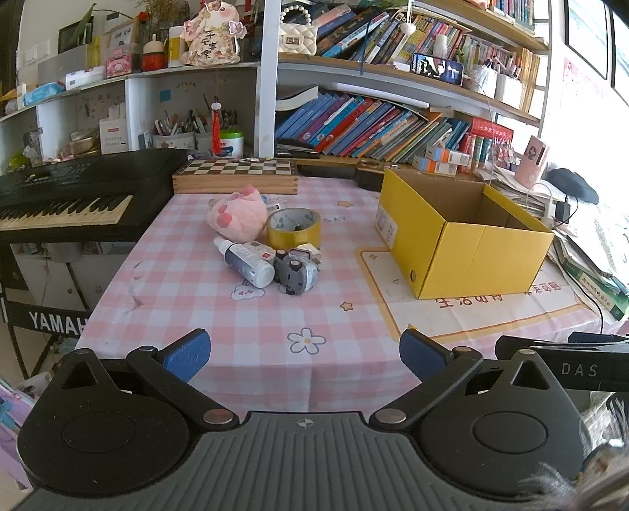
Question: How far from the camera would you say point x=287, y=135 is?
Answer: about 79.0 centimetres

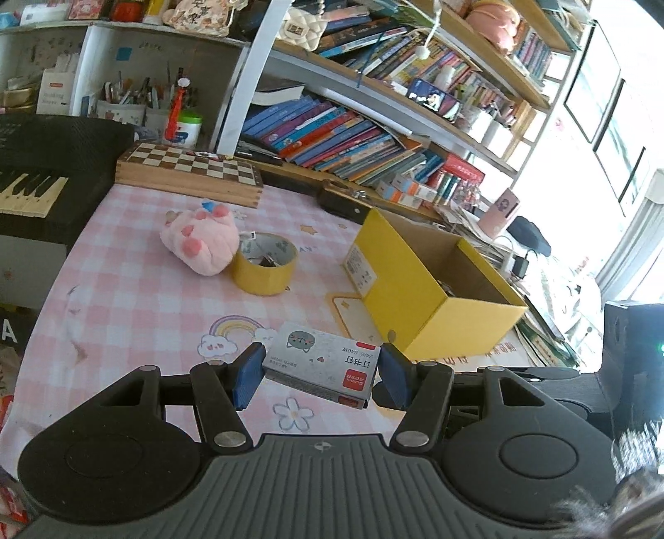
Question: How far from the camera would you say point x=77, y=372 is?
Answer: about 20.3 centimetres

